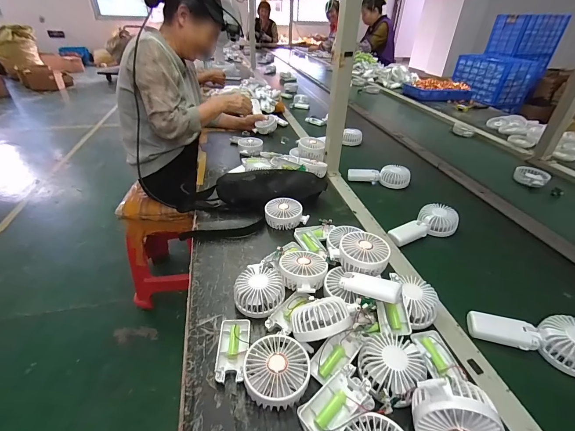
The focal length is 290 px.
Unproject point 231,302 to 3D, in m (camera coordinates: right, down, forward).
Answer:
(-0.099, 0.155, 0.510)

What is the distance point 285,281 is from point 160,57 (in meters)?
0.843

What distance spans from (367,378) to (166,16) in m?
1.259

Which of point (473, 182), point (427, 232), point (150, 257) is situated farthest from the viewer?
point (150, 257)

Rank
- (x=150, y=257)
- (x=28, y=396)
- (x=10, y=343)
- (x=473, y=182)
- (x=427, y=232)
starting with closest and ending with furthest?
(x=427, y=232) → (x=473, y=182) → (x=28, y=396) → (x=10, y=343) → (x=150, y=257)

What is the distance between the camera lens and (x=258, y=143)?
106.5cm

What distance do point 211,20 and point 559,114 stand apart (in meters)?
1.308

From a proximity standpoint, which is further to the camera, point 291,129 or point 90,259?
point 90,259

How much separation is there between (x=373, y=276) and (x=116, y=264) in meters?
1.699

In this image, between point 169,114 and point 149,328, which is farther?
point 149,328

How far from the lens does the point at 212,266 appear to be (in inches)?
22.93

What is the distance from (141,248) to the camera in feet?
4.019

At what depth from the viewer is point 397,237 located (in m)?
0.668

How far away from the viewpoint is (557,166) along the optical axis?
109.8cm

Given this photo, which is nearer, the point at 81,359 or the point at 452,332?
the point at 452,332

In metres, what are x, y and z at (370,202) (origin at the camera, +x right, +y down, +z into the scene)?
(0.234, -0.036, 0.807)

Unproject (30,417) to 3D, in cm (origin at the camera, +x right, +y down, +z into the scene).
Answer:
(-91.7, 72.1, 102.4)

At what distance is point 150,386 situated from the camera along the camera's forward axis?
1066 mm

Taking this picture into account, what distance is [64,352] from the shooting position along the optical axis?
47.15 inches

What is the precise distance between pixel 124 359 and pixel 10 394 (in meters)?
0.406

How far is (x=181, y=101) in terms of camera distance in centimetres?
100.8

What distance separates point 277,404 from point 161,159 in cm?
95.6

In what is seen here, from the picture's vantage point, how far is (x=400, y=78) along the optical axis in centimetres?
228.0
